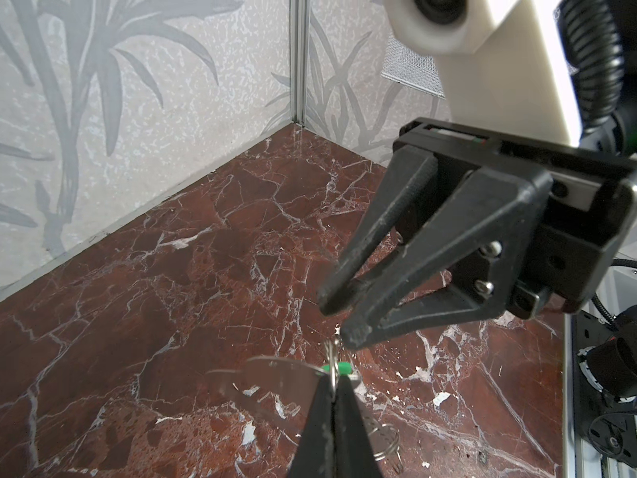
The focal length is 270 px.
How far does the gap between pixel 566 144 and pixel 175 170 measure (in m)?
0.613

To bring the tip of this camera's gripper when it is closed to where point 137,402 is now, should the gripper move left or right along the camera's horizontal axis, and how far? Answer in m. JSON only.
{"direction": "left", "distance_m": 0.214}

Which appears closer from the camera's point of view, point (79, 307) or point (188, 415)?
point (188, 415)

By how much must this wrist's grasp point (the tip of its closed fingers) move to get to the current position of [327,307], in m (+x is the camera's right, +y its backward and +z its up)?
(-0.001, -0.019, 0.023)

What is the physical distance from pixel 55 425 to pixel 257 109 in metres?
0.628

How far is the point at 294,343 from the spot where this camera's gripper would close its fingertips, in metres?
0.299

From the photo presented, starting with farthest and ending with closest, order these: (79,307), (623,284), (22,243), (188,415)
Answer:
1. (623,284)
2. (22,243)
3. (79,307)
4. (188,415)

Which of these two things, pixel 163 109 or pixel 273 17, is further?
pixel 273 17

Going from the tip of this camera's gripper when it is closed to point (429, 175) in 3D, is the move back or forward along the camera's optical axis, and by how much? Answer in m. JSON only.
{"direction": "forward", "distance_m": 0.021}

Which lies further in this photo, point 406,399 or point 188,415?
point 406,399

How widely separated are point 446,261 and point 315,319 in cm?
32.9

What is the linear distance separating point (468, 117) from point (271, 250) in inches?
15.47

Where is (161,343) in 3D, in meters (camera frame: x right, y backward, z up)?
(-0.205, -0.368, -0.128)

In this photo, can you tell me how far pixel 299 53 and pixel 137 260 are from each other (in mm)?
579

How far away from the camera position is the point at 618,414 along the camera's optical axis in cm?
32.9

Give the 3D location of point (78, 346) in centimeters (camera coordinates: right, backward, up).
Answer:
(-30.1, -35.9, -12.7)

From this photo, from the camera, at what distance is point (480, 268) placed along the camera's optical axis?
0.109 metres

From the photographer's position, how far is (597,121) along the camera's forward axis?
89 millimetres

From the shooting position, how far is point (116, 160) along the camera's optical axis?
1.539 feet

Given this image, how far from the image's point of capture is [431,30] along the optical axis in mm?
78

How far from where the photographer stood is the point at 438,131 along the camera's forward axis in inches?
5.15

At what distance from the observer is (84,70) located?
0.389 m

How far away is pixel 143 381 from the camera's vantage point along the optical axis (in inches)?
13.33

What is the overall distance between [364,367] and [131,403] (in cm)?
28.0

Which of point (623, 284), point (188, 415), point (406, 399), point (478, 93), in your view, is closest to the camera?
point (478, 93)

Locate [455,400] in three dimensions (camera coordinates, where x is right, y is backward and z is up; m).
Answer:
(0.183, -0.345, -0.200)

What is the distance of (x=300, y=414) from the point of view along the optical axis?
0.326 metres
